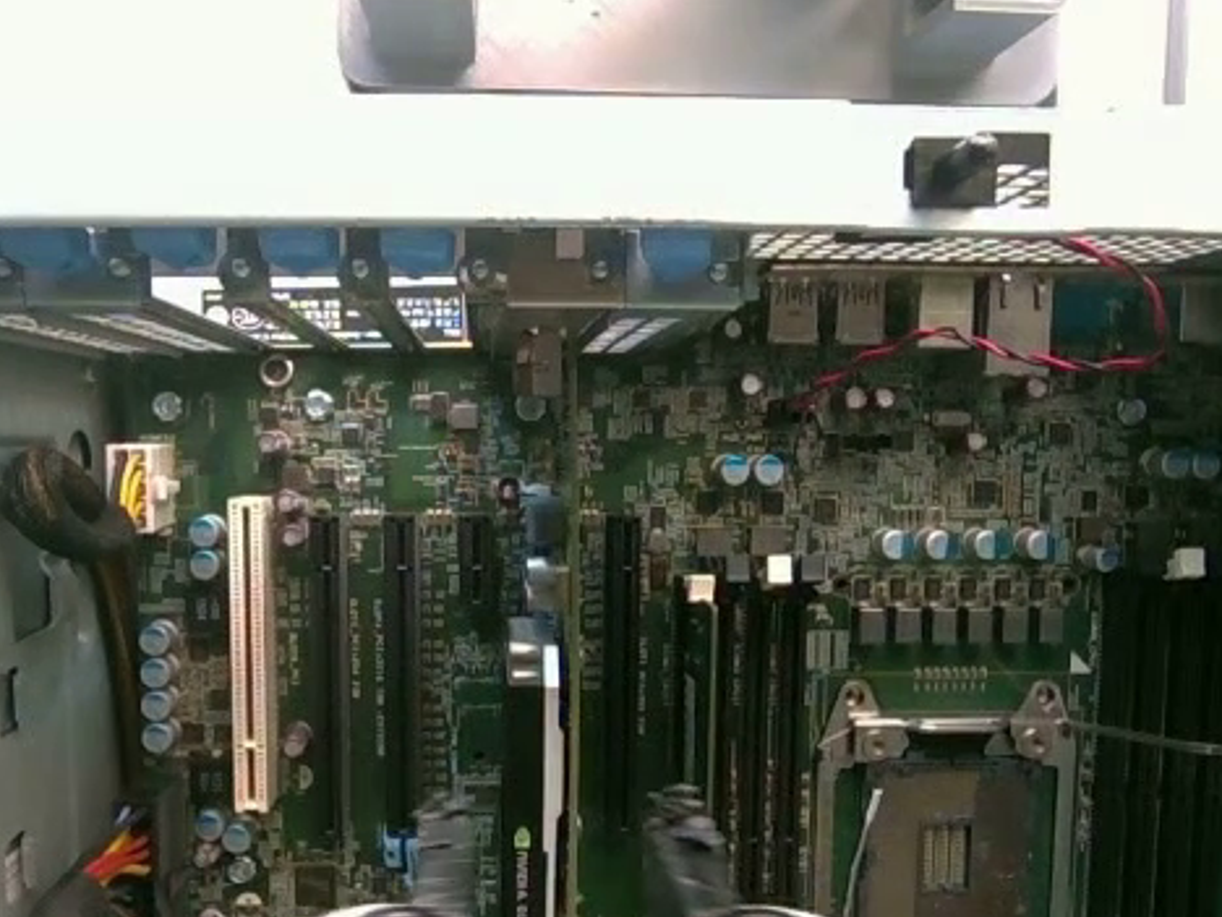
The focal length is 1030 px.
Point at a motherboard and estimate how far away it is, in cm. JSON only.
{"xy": [758, 570], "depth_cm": 27.8}
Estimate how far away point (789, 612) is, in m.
0.289
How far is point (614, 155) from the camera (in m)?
0.134
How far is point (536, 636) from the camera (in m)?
0.236
